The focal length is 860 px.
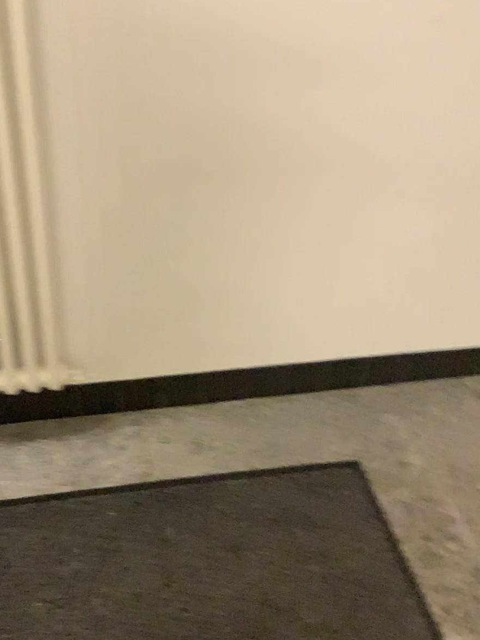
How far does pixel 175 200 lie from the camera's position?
1.73 metres

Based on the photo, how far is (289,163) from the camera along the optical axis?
1.74 metres

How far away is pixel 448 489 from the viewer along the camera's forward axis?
185cm

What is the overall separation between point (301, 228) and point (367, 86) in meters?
0.32

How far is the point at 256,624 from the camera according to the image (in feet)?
5.07

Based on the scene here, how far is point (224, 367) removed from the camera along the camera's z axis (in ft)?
6.61

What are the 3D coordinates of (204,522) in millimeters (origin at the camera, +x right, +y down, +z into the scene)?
(-73, 411, 1733)

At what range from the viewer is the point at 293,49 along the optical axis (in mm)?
1598

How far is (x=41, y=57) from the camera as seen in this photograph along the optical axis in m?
1.50

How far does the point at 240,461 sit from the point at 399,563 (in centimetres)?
40

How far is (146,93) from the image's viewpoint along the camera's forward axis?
1585 mm

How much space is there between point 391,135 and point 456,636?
96cm

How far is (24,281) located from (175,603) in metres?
0.71

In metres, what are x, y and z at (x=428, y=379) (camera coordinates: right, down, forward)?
(0.46, 0.15, 2.15)

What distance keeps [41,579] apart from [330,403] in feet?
2.68

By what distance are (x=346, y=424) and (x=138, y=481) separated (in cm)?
51

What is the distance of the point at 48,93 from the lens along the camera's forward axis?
1.55m

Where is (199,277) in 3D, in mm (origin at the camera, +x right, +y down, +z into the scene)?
(-87, -91, 1852)
